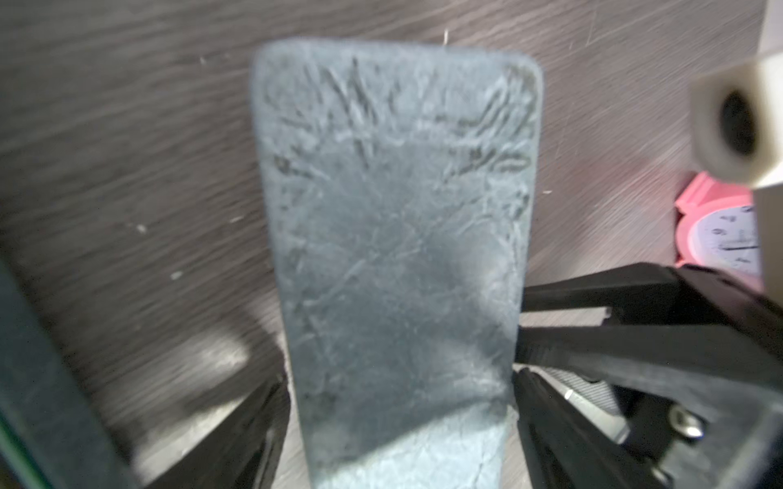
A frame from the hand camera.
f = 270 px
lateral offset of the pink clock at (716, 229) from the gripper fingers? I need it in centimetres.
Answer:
26.4 cm right.
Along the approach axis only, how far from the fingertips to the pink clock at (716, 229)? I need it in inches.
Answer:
5.6 in.
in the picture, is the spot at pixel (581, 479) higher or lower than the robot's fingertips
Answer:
Lower.
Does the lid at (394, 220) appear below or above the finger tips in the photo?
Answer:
Above.
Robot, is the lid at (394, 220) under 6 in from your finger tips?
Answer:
Yep.
